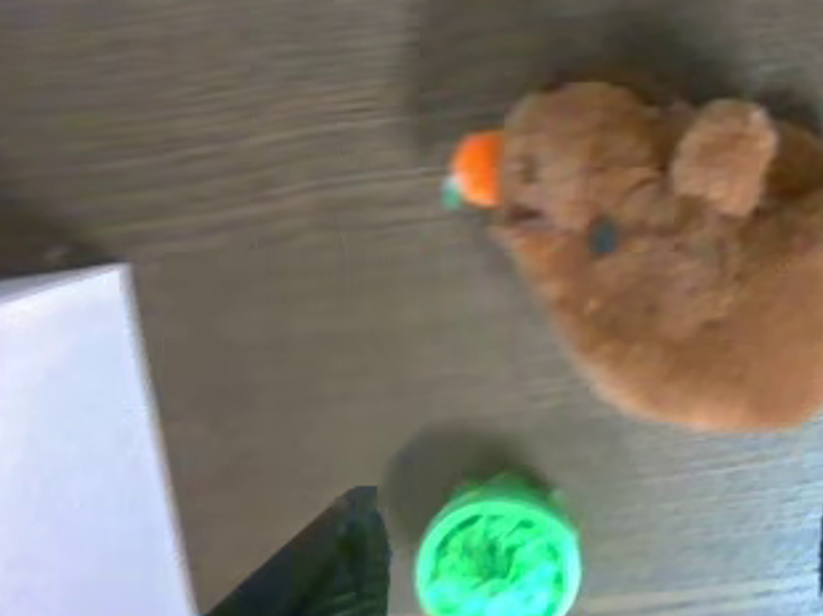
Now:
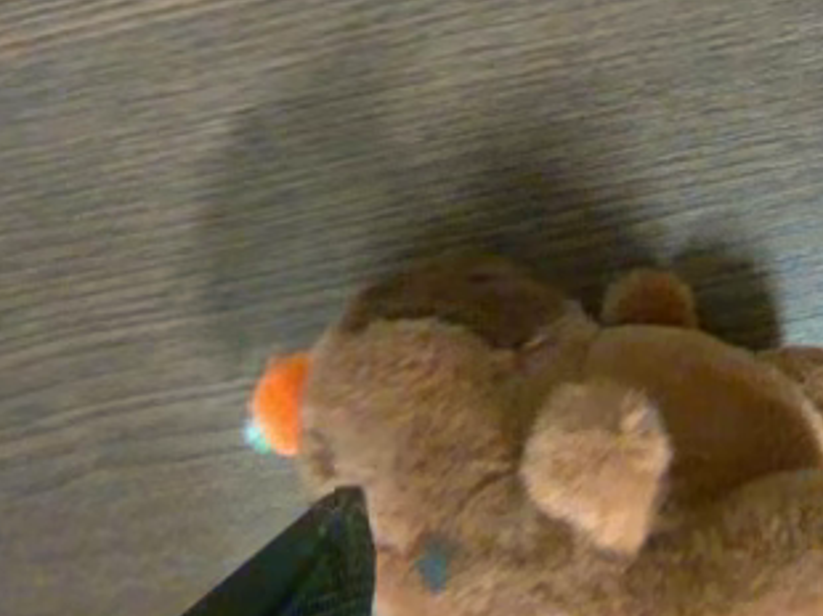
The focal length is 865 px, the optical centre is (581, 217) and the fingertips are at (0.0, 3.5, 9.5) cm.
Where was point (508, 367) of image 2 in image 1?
[658, 117]
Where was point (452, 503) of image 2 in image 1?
[618, 196]
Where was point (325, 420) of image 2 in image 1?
[532, 143]
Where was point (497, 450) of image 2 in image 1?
[651, 164]
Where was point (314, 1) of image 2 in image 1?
out of view
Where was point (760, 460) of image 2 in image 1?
[822, 180]
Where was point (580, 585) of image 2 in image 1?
[707, 240]
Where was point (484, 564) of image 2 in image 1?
[639, 236]
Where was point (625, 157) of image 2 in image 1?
[725, 22]
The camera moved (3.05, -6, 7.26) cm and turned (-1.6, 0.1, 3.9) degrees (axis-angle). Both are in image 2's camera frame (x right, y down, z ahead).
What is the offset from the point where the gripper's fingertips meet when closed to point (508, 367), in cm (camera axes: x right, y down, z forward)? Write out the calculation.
Match in image 1: (658, 117)
Lens distortion: small
With the camera's turn undone = (658, 117) rotated by (1.6, -0.1, -3.9) degrees = (649, 87)
Parallax in y = 87 - 367 = -280 px
Pixels from centre = 87 - 217 = -130 px
Depth = (focal length × move down - pixels from centre × move ahead) / parallax = (865 × (-6) - (-130) × 7.26) / (-280) = (-5190 - (-943.8)) / (-280) = -4246.2 / (-280) = 15.2 cm
Right of the camera = (x - centre x) × depth / focal length = (508 - 581) × 15.2 / 865 = -1.3 cm
Down from the camera = (y - centre y) × depth / focal length = (367 - 217) × 15.2 / 865 = 2.6 cm
Offset = (right, down, depth) - fingertips = (-1.3, 2.6, 15.2) - (0.0, 3.5, 9.5) = (-1.3, -0.9, 5.7) cm
Between the fingers? no
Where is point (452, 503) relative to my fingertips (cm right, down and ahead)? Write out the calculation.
Match in image 1: (618, 196)
Lens distortion: small
With the camera's turn undone = (618, 196) rotated by (1.6, -0.1, -3.9) degrees = (614, 169)
Parallax in y = 169 - 503 = -334 px
Pixels from centre = 169 - 217 = -48 px
Depth = (focal length × move down - pixels from centre × move ahead) / parallax = (865 × (-6) - (-48) × 7.26) / (-334) = (-5190 - (-348.48)) / (-334) = -4841.52 / (-334) = 14.5 cm
Right of the camera = (x - centre x) × depth / focal length = (452 - 581) × 14.5 / 865 = -2.2 cm
Down from the camera = (y - centre y) × depth / focal length = (503 - 217) × 14.5 / 865 = 4.8 cm
Offset = (right, down, depth) - fingertips = (-2.2, 4.8, 14.5) - (0.0, 3.5, 9.5) = (-2.2, 1.3, 5.0) cm
Between the fingers? no
